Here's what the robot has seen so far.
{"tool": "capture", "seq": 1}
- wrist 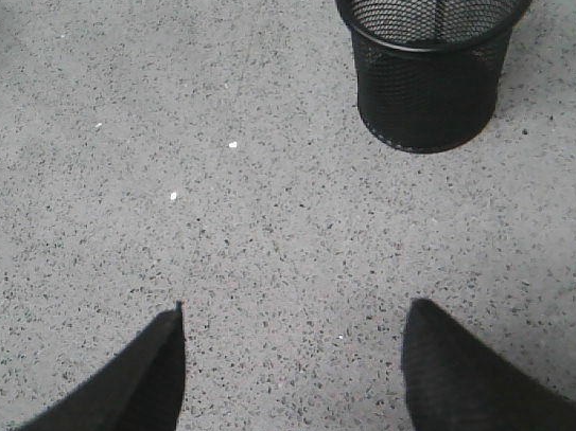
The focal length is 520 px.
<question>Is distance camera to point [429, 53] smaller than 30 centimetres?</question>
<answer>yes</answer>
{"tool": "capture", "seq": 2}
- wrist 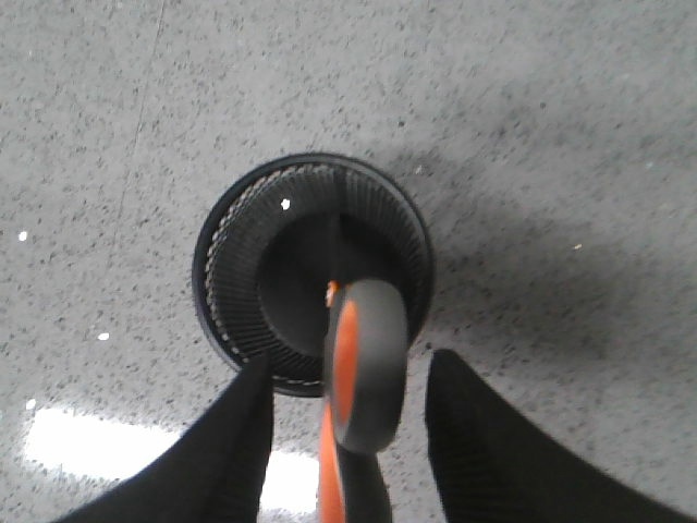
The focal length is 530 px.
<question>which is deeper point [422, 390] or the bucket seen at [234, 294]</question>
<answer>point [422, 390]</answer>
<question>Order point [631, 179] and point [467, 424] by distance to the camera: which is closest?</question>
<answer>point [467, 424]</answer>
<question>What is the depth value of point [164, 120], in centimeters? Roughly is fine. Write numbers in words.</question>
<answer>thirty-one centimetres</answer>
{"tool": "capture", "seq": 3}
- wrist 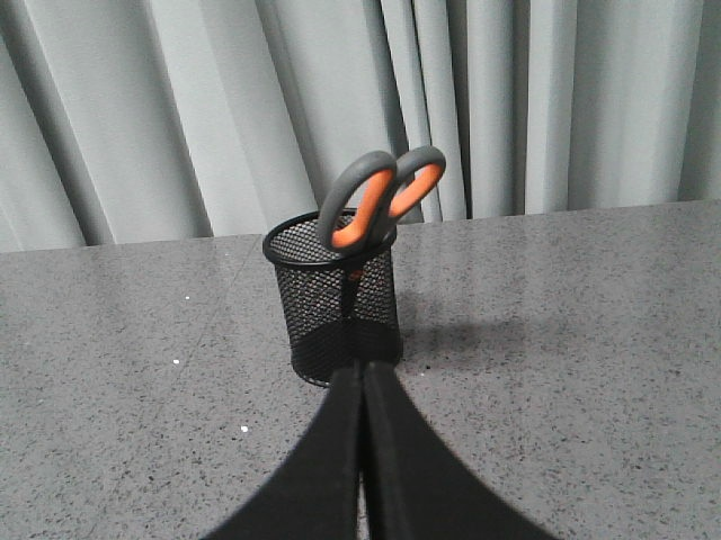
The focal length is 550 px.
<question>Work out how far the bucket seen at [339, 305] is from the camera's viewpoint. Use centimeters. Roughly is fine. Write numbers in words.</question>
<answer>thirty-four centimetres</answer>
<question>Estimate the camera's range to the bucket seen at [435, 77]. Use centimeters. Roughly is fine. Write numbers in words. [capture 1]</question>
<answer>twenty-four centimetres</answer>
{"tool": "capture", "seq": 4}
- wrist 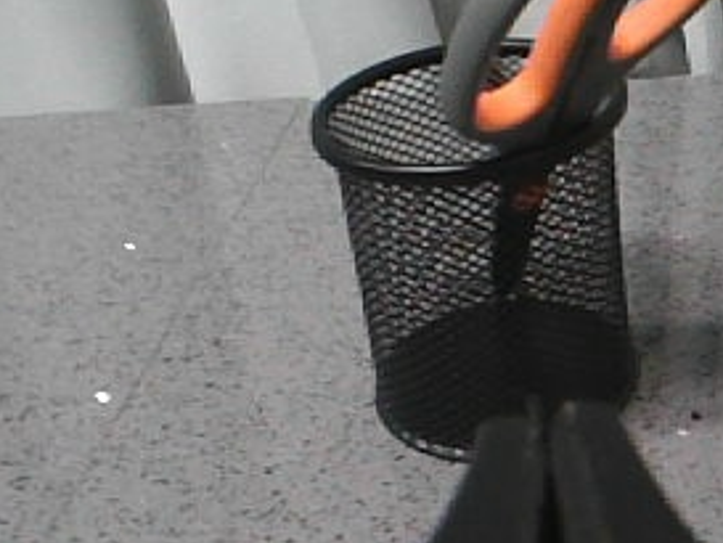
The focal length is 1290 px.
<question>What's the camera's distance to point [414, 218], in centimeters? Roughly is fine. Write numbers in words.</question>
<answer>thirty-four centimetres</answer>
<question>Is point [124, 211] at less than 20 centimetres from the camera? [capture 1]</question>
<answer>no</answer>
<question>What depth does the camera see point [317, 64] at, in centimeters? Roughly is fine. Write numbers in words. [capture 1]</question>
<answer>thirty-four centimetres</answer>
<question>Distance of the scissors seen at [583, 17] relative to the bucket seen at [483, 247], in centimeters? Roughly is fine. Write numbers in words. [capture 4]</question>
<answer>eight centimetres</answer>
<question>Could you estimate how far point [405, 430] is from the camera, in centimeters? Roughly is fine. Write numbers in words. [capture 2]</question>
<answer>twenty-eight centimetres</answer>
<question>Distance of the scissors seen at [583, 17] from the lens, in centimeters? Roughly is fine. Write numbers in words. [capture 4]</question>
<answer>twenty-eight centimetres</answer>
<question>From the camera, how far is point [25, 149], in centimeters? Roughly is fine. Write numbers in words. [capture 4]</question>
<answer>sixty-two centimetres</answer>
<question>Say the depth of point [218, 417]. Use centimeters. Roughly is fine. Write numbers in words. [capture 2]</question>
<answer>nine centimetres</answer>
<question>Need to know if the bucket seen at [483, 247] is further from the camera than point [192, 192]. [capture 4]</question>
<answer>no</answer>
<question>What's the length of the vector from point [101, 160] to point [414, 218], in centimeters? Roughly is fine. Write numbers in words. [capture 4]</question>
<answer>thirty centimetres</answer>
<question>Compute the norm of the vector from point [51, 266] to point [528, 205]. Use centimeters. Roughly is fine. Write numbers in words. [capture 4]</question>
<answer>twenty-five centimetres</answer>
